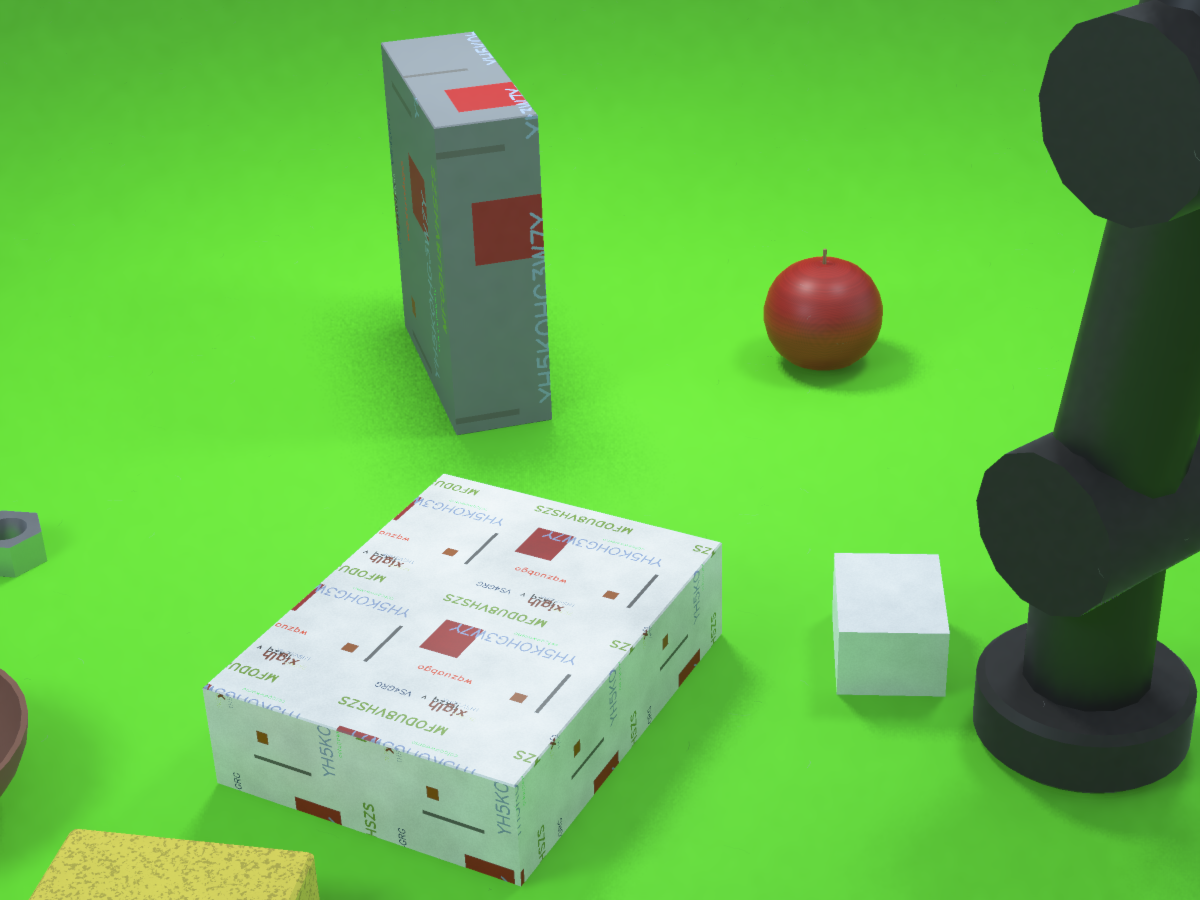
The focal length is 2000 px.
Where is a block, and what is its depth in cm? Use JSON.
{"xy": [889, 625], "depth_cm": 101.5}
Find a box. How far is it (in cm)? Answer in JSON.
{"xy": [469, 229], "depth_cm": 121.2}
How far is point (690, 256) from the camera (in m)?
1.51
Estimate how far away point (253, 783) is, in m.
0.97
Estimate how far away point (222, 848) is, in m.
0.89
